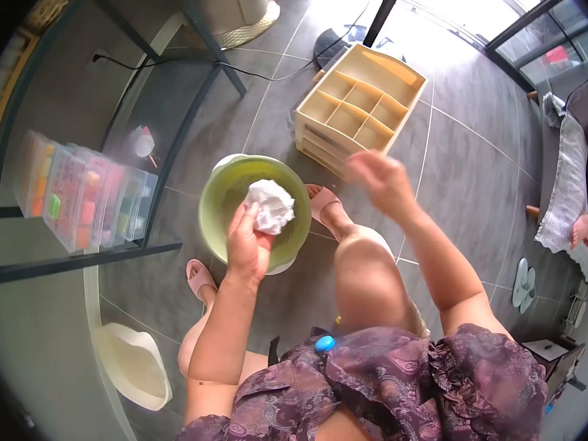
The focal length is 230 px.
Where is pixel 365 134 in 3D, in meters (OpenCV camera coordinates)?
(0.147, -0.180, 0.435)

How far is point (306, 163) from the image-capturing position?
71.3cm

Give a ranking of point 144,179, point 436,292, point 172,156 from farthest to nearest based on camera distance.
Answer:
1. point 172,156
2. point 144,179
3. point 436,292

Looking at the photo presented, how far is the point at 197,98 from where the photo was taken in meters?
0.480

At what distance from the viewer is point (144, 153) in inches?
18.29

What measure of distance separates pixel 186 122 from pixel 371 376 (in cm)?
62.3

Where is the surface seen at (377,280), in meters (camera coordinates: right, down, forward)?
(0.111, 0.080, 0.283)

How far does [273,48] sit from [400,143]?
57.8cm

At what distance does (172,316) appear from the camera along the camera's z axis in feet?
2.378

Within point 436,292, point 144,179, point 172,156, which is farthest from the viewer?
point 172,156

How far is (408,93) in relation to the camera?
43.5 centimetres

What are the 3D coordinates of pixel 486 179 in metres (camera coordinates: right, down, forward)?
(0.787, -0.171, 0.670)

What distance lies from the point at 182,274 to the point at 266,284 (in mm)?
307

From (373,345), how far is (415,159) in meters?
0.663

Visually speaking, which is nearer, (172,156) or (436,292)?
(436,292)

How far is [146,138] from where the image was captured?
0.468 metres

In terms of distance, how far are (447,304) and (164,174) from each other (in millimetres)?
662

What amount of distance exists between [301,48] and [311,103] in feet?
1.465

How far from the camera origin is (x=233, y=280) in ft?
0.924

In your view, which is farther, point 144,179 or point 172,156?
point 172,156

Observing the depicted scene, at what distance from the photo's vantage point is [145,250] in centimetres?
53.8

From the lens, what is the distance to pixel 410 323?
0.309 metres

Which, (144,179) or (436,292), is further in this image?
(144,179)
